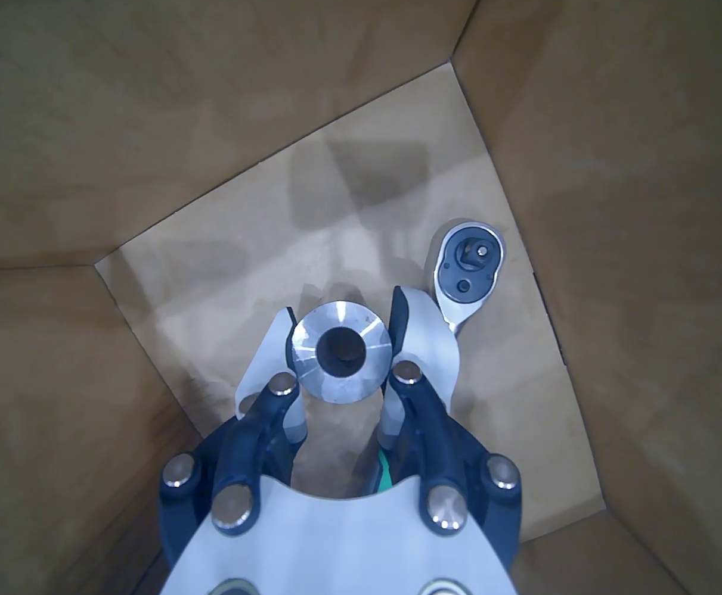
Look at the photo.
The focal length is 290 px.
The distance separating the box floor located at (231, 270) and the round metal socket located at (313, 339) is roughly 8 cm.
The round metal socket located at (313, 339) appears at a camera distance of 10 cm.
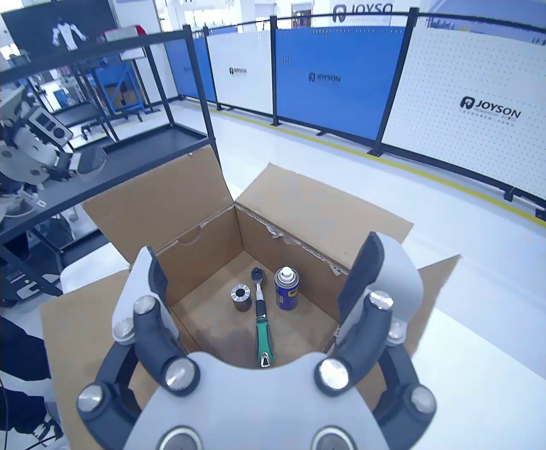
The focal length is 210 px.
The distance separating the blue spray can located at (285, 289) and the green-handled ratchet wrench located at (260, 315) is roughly 9 cm.
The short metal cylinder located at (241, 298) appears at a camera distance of 39 cm.
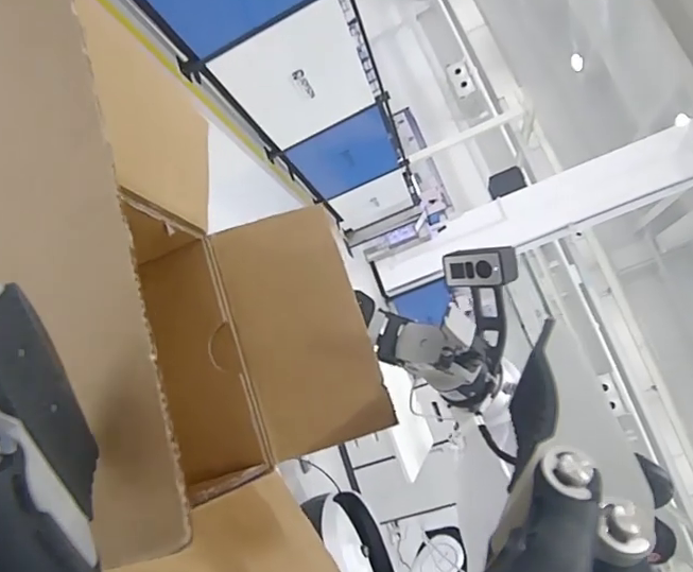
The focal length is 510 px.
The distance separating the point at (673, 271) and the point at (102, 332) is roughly 749 cm.
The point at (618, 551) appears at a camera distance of 8 cm.
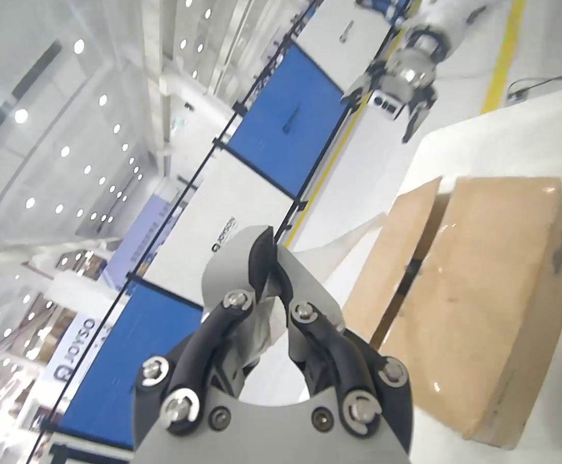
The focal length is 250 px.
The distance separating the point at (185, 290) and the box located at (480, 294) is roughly 234 cm.
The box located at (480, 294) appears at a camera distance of 27 cm.
